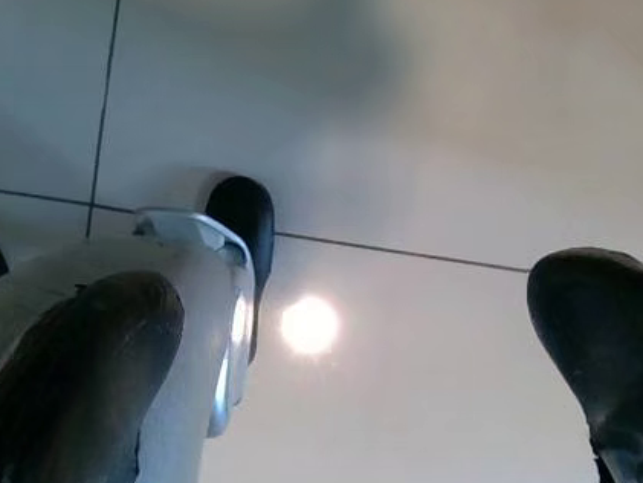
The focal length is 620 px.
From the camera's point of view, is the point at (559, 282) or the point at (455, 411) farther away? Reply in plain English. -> The point at (455, 411) is the farther one.
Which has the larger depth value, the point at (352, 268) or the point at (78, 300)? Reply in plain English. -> The point at (352, 268) is further.
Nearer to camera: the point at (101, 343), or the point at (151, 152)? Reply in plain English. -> Looks like the point at (101, 343).
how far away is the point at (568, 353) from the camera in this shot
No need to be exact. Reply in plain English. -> It's roughly 94 millimeters from the lens.
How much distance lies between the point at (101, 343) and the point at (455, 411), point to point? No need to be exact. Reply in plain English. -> Best guess: 628 millimeters.
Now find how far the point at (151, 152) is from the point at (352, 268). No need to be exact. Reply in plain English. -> The distance is about 225 millimeters.
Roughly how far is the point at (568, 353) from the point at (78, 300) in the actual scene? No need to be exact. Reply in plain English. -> Around 72 millimeters.
